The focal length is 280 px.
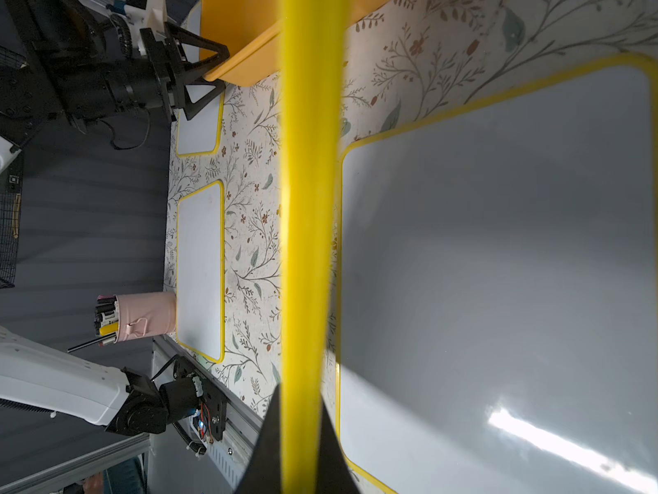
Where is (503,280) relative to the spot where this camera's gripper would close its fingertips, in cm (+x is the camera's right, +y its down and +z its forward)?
(12.9, -2.8, 10.9)

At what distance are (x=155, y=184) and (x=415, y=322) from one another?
2.312ft

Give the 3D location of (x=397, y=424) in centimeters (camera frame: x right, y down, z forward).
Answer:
(5.8, 14.4, 25.1)

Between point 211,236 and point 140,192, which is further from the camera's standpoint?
point 140,192

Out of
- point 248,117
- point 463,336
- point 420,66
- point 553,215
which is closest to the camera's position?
point 553,215

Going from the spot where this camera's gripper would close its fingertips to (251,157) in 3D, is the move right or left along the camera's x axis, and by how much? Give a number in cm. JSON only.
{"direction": "left", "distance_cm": 11.3}

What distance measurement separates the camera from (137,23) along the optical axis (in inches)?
12.63

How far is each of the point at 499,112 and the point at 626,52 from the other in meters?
0.060

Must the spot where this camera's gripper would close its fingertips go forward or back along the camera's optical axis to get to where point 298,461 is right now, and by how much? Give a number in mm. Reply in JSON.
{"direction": "back", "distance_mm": 42}

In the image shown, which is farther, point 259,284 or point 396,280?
point 259,284

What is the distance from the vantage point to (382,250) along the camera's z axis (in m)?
0.266

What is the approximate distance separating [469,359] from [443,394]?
0.116ft

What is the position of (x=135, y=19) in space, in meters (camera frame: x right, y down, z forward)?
(-0.245, -0.268, 0.321)

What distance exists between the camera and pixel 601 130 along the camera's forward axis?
0.579ft

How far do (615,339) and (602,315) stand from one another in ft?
0.040

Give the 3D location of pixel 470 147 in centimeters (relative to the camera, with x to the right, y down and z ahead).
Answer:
(10.5, -7.1, 22.1)

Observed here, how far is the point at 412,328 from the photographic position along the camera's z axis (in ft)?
0.805

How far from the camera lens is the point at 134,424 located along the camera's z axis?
39.4 cm

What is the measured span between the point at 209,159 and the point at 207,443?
0.488 metres

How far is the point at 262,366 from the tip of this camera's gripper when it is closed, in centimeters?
32.0

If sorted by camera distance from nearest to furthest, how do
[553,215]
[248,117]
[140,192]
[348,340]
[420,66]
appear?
[553,215]
[420,66]
[348,340]
[248,117]
[140,192]

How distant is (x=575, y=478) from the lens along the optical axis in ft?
0.592

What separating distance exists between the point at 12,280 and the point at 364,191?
70.6 cm

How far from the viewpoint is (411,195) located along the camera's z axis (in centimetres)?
25.0

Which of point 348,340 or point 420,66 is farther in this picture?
point 348,340

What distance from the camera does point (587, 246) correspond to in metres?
0.179

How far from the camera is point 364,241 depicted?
0.916 ft
